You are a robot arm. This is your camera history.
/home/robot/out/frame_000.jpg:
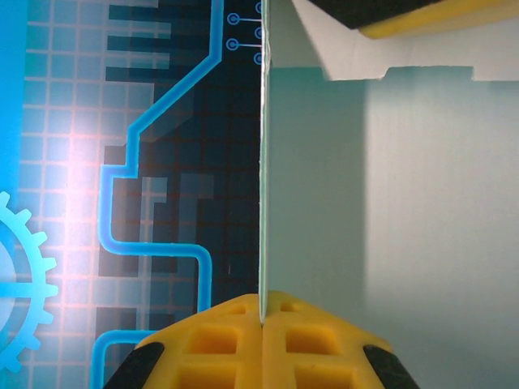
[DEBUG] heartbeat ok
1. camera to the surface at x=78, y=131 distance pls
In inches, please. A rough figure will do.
The surface at x=78, y=131 sits about 17 inches away.
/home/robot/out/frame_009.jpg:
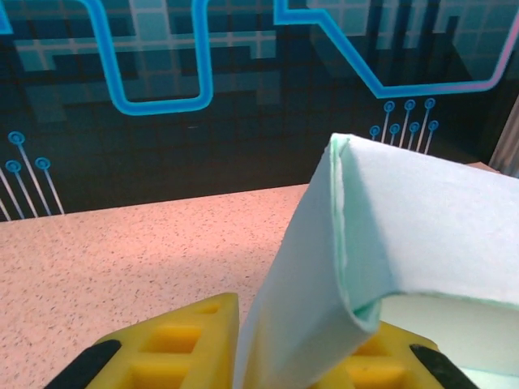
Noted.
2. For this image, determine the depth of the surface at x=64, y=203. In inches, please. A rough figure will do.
18 inches or so.
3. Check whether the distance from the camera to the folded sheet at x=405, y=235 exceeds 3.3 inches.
No.
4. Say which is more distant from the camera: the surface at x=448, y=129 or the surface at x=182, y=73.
Probably the surface at x=448, y=129.
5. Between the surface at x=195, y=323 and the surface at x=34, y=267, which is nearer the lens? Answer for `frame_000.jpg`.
The surface at x=195, y=323 is in front.
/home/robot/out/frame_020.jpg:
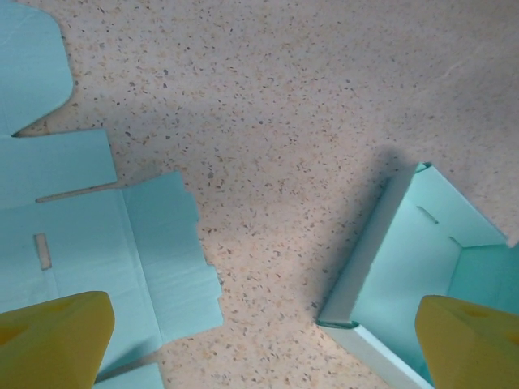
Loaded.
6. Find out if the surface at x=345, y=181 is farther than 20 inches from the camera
No.
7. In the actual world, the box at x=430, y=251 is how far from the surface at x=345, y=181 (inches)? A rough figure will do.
It comes to 4 inches.
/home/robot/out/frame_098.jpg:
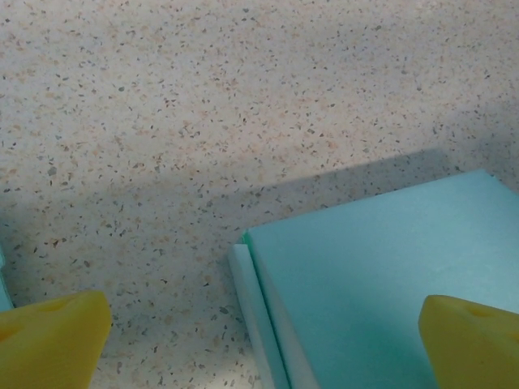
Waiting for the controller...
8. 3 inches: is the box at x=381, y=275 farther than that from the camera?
Yes.
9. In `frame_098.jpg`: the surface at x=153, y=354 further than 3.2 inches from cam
Yes.
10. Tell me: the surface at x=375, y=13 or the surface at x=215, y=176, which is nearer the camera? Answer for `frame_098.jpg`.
The surface at x=215, y=176 is the nearer one.
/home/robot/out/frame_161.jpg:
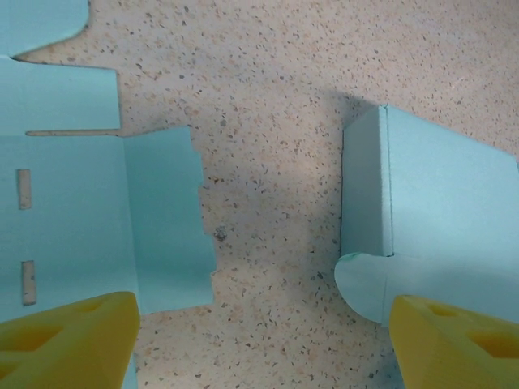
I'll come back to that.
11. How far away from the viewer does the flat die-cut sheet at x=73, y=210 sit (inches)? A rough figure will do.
6 inches.
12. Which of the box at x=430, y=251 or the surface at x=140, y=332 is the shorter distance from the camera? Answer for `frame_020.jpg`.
The closer one is the surface at x=140, y=332.
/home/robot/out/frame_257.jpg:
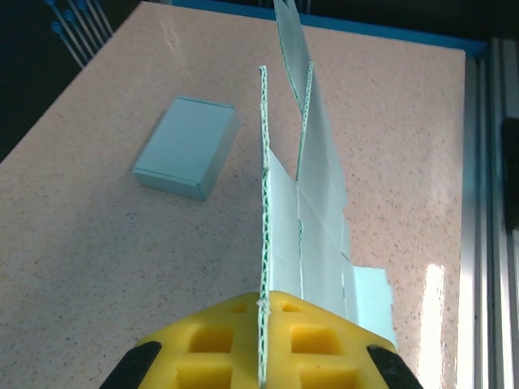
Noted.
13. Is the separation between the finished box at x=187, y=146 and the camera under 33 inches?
Yes.
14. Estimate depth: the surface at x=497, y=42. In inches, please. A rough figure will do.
Its depth is about 23 inches.
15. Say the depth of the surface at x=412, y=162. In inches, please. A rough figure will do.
That's 19 inches.
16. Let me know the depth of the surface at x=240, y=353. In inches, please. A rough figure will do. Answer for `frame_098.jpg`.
Roughly 6 inches.
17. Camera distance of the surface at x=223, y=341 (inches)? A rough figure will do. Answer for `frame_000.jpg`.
3 inches.
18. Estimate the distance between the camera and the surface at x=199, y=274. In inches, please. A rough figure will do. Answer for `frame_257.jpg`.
16 inches from the camera.
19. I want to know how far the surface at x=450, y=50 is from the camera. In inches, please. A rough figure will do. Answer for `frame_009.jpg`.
Roughly 19 inches.
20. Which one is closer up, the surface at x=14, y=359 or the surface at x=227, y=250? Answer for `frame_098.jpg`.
That's the surface at x=14, y=359.
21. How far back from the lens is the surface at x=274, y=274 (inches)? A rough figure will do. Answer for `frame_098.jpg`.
Depth: 5 inches.
